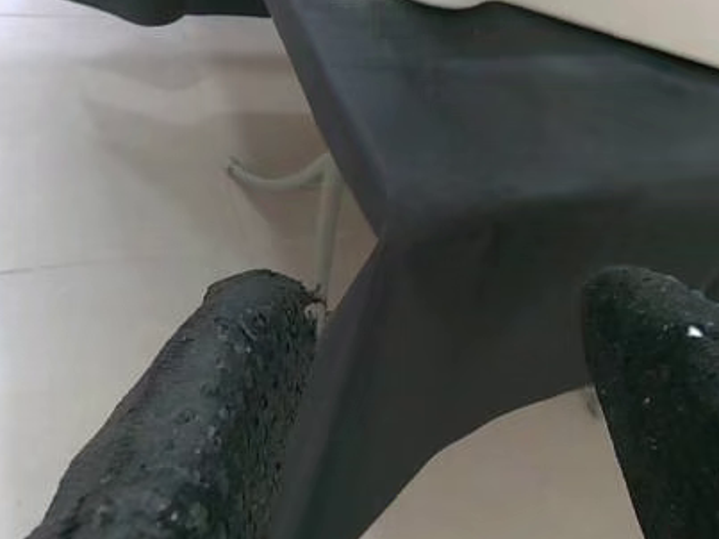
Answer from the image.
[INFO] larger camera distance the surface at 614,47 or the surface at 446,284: The surface at 614,47.
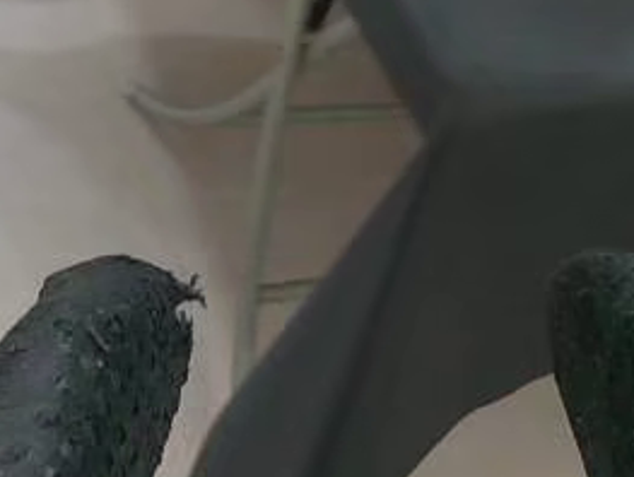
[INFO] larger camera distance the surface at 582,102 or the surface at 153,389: The surface at 582,102.
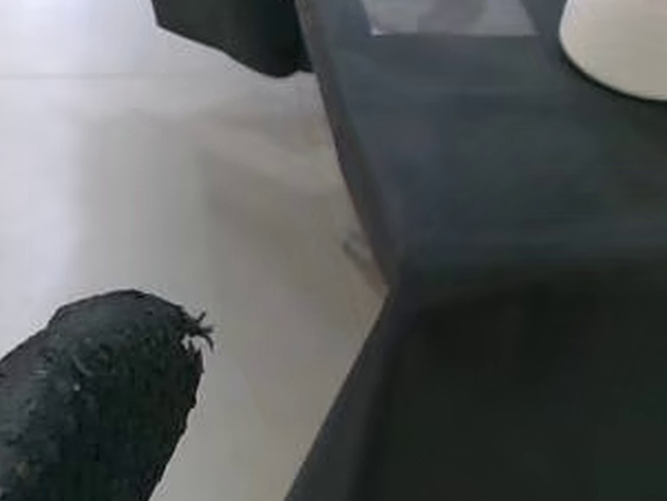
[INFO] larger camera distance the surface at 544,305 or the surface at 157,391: The surface at 544,305.
